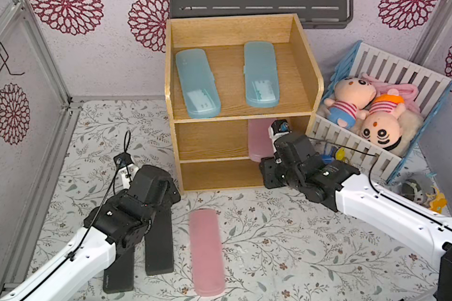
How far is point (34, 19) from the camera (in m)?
1.029
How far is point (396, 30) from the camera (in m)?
1.099
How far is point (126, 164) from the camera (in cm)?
71.7
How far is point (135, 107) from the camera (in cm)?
121.9
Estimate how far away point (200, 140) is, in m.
0.906
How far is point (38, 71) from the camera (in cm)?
113.6
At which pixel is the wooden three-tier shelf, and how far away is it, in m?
(223, 75), 0.840 m
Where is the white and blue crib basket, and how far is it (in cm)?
(378, 106), 103.6 cm
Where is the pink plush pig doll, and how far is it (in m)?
(352, 95), 1.050 m
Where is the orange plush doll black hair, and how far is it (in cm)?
(386, 124), 98.5 cm
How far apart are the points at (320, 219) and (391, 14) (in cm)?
64.6
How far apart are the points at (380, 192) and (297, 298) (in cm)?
41.0
